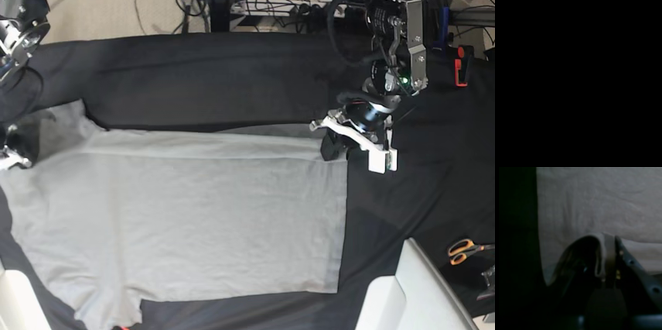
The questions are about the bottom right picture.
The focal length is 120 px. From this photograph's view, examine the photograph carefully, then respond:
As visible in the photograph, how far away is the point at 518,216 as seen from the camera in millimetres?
170

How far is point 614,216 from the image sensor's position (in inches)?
7.99

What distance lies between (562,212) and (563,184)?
44mm

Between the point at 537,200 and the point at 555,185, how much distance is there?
0.033 metres

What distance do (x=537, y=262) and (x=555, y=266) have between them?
0.83 inches

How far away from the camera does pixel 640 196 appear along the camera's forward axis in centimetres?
22.5

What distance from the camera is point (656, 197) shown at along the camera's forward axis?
235mm

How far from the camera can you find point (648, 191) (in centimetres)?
23.3

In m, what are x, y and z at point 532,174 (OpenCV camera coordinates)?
(-0.062, -0.101, 0.184)

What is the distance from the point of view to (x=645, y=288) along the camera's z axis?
5.8 centimetres

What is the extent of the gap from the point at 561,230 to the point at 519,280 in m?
0.077

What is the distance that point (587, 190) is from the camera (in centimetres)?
19.9

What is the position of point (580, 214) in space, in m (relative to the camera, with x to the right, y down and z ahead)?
(0.001, -0.050, 0.189)

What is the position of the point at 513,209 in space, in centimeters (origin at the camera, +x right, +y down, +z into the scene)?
(-8.0, -4.7, 17.0)

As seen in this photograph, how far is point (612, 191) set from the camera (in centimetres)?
21.0

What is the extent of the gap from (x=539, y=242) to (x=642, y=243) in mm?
160

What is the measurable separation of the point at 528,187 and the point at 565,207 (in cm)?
5.1

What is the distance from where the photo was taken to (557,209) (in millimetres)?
183
